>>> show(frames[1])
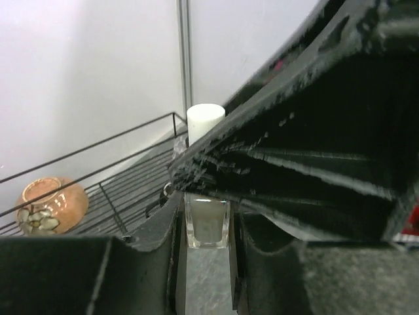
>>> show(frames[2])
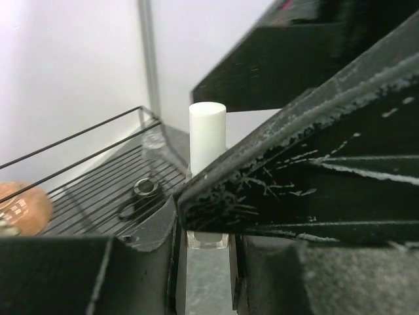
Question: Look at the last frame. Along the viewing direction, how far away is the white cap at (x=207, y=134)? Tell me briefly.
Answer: Roughly 101 millimeters.

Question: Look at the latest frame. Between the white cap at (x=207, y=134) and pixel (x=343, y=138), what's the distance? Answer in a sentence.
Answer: They're about 59 millimeters apart.

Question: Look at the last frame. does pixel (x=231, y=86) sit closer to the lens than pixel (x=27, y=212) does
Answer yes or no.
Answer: yes

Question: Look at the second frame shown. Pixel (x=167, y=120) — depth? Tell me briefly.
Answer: Roughly 987 millimeters from the viewpoint.

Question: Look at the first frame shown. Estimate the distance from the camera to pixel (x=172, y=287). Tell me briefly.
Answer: Around 78 millimeters.

